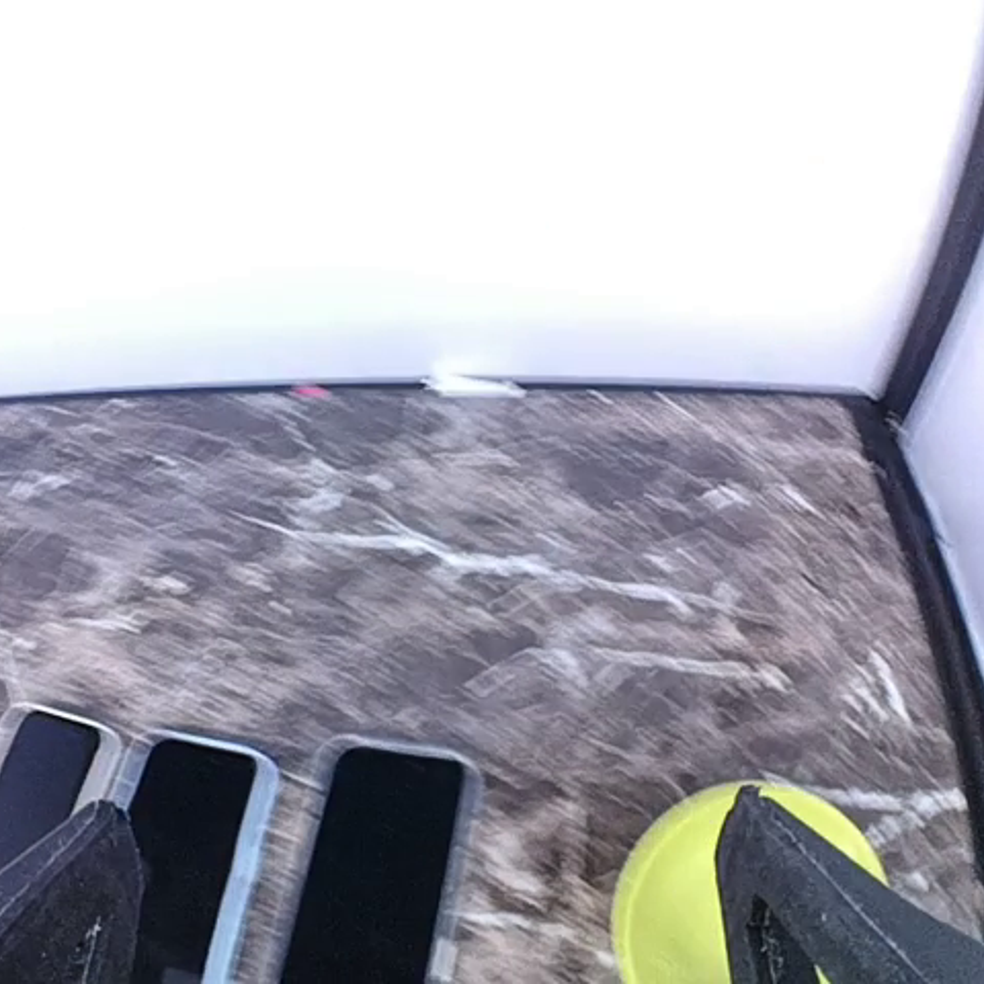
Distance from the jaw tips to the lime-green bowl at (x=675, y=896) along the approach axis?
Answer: 0.084 meters more.
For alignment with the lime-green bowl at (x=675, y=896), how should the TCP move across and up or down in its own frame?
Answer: Just 0.099 meters right and 0.162 meters down.
